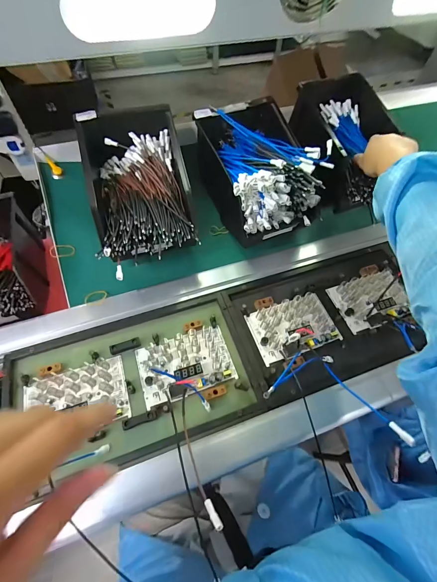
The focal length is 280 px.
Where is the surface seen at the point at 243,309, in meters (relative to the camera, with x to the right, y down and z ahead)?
(0.042, 0.031, 0.469)

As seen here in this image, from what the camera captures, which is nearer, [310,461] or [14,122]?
[310,461]

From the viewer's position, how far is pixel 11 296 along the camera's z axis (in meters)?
0.442

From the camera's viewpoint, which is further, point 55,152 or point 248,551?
point 55,152

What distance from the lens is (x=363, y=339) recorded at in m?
0.444

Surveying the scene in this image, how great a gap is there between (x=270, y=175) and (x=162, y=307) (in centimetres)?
27.7

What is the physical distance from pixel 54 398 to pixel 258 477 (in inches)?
14.17

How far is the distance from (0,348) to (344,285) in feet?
1.862

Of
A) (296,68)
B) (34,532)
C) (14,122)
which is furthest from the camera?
(296,68)

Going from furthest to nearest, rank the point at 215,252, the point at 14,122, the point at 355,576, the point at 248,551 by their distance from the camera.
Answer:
the point at 14,122 → the point at 215,252 → the point at 248,551 → the point at 355,576

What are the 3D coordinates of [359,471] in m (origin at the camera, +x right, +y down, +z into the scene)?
(0.390, 0.502, 0.770)

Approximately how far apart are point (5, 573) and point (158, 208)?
1.374 ft

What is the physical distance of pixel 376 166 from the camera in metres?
0.423

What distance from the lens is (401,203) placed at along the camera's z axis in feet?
1.098

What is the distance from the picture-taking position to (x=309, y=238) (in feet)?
1.831

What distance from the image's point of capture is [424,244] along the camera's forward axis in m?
0.275

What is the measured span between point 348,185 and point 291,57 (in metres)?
0.861

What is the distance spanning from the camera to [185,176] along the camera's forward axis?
43.4cm

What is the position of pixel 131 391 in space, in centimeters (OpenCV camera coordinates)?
(-12.4, 14.4, 39.5)

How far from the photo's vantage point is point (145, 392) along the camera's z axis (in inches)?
15.62

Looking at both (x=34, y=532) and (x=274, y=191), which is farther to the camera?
(x=274, y=191)

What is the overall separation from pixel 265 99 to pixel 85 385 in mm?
573

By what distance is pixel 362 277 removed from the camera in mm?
500
